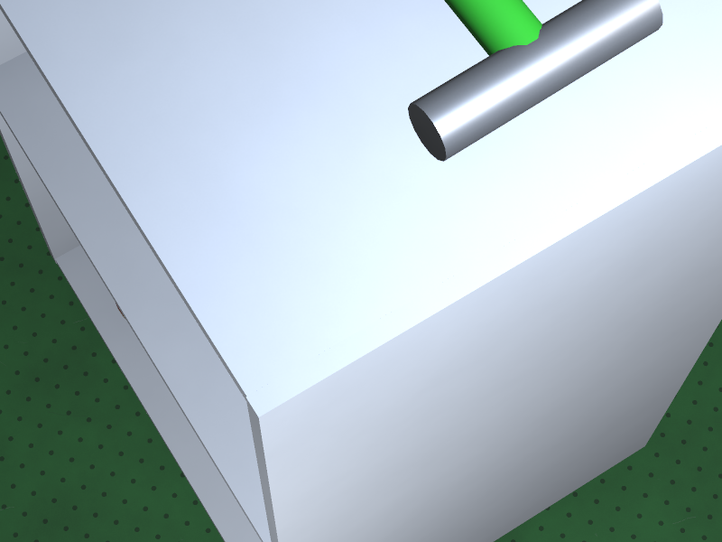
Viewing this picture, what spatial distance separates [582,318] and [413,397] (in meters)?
0.10

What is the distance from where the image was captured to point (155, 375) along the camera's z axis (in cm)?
123.6

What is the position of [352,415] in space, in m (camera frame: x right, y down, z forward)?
(-0.004, 0.062, 0.693)

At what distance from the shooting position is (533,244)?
2.130 feet

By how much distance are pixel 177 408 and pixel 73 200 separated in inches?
11.56

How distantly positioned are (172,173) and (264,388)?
3.94 inches

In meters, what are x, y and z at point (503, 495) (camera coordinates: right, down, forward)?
(0.093, 0.146, 1.060)

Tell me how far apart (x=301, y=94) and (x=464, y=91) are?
0.07 metres

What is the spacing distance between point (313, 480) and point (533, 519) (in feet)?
1.61

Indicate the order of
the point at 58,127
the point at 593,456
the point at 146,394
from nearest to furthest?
the point at 58,127 → the point at 593,456 → the point at 146,394

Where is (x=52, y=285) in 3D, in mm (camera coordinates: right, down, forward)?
(-242, 12, 1273)

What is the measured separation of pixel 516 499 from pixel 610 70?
48.7cm

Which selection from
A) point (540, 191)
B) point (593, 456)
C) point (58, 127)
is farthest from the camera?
point (593, 456)

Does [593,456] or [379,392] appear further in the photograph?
[593,456]

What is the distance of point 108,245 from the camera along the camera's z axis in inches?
37.88

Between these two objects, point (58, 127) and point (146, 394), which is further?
point (146, 394)

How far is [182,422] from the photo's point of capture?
1.22m

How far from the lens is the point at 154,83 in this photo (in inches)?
26.61

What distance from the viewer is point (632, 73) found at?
26.78 inches

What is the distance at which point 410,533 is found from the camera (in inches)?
38.90

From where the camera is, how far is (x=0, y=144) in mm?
1321

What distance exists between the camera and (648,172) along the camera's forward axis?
66.2cm

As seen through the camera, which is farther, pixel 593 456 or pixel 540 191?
pixel 593 456
